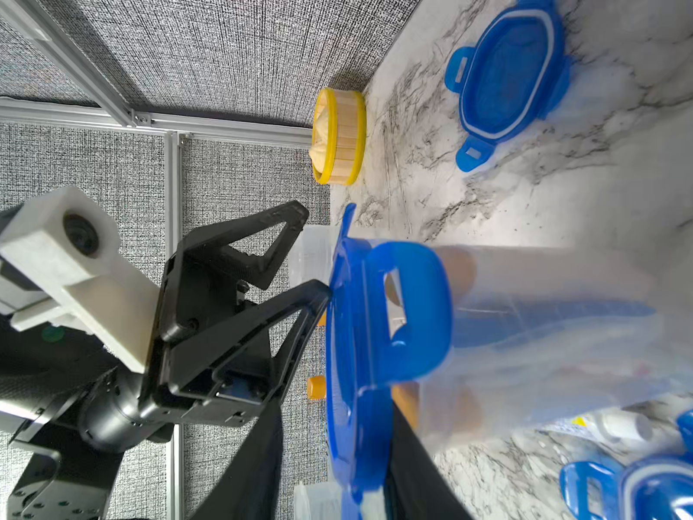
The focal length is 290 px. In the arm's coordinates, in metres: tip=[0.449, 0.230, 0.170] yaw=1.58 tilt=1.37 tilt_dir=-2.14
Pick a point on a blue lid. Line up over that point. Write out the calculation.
Blue lid: at (509, 74)
Where the gripper would land: (633, 387)
Offset right in the image ~ -0.066 m
Offset up in the image ~ 0.183 m
Image right, in the arm's axes = (cos(yaw), sin(yaw)) = (cos(1.58), sin(1.58)) = (-0.009, 1.000)
Image up, in the arm's axes = (-sin(yaw), cos(yaw)) = (-1.000, -0.009)
Move = offset right * image right + offset up * image up = -0.066 * (-0.009, 1.000) + 0.183 * (-1.000, -0.009) = (-0.182, -0.068) m
New position = tip + move = (0.449, 0.230) + (-0.182, -0.068) = (0.267, 0.162) m
Distance to move = sqrt((-0.182)**2 + (-0.068)**2) = 0.194 m
Already lined up (within 0.02 m)? 0.194 >= 0.02, so no
